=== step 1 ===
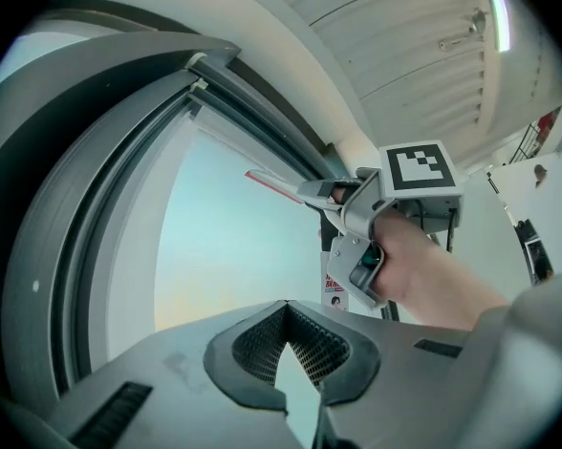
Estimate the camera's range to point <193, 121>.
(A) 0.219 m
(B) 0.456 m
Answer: A
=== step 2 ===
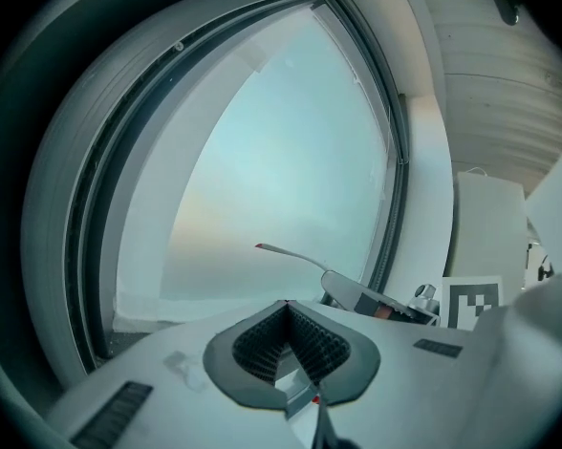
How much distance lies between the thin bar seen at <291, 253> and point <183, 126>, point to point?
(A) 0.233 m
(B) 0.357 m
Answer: A
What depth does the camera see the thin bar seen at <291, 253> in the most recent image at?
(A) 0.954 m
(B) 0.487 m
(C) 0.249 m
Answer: C
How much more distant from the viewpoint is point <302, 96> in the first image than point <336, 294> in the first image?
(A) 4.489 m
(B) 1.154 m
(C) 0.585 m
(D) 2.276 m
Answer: C
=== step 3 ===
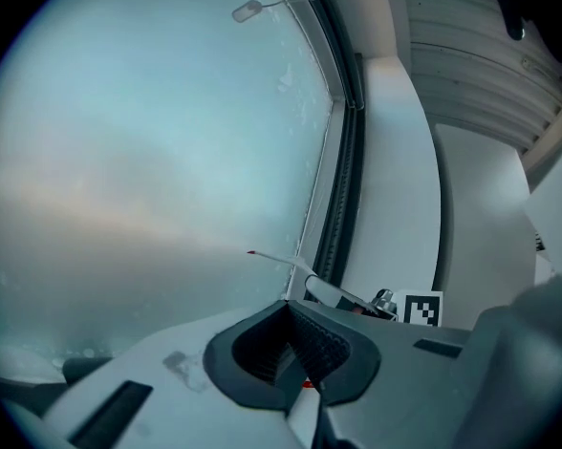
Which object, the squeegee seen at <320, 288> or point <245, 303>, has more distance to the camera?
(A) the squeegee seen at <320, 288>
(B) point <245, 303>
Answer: B
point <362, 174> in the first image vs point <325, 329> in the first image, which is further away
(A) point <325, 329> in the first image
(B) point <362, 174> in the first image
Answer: B
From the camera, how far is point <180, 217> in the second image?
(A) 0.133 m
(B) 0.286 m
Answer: A
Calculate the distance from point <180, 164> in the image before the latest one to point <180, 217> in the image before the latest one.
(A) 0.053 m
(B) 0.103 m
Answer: A
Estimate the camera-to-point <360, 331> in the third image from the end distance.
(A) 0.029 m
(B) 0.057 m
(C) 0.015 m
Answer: B
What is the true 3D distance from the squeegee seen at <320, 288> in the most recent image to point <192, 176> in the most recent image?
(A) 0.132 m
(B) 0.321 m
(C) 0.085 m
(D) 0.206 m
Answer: D
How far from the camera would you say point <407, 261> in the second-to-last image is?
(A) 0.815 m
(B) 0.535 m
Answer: B
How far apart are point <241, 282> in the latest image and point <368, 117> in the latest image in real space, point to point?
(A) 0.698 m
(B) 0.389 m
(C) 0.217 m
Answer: A
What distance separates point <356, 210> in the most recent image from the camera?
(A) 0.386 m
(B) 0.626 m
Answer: A
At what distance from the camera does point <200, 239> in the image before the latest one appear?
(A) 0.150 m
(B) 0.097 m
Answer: A
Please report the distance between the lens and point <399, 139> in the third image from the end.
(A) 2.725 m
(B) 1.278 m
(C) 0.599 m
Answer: B
